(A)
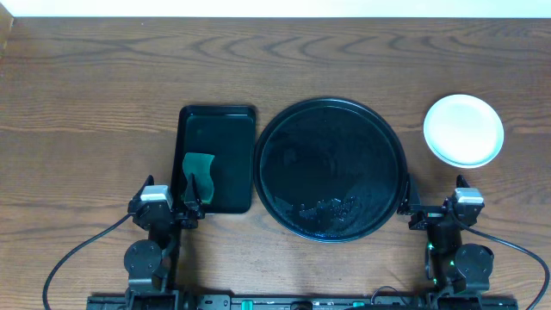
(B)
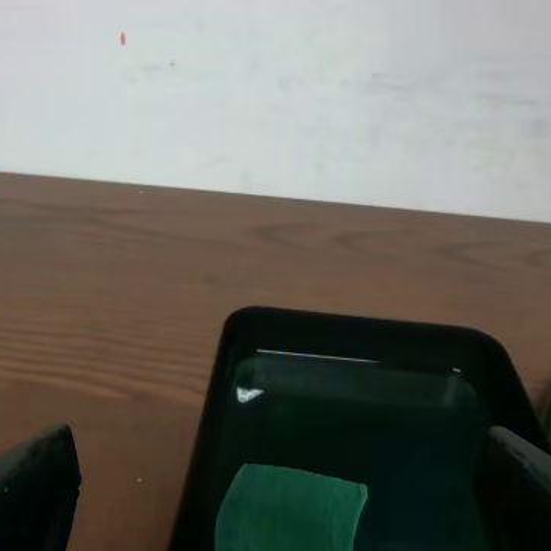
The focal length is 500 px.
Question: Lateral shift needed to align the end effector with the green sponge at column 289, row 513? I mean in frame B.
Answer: right 7 millimetres

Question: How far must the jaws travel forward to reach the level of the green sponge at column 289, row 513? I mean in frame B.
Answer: about 85 millimetres

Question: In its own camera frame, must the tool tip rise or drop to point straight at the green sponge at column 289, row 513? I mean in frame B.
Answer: down

